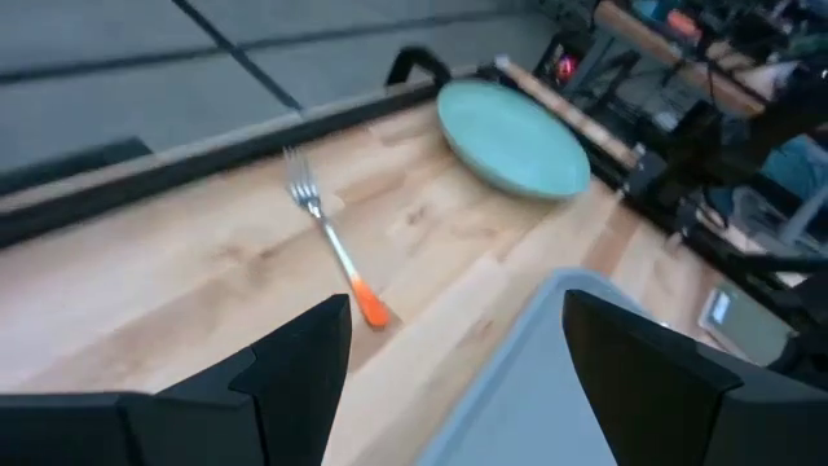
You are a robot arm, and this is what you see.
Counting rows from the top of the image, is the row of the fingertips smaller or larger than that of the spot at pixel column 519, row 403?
Smaller
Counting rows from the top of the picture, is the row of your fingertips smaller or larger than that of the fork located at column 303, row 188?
Larger
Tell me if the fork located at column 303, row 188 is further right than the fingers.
No
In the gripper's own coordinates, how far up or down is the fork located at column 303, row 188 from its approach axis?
4.4 cm down
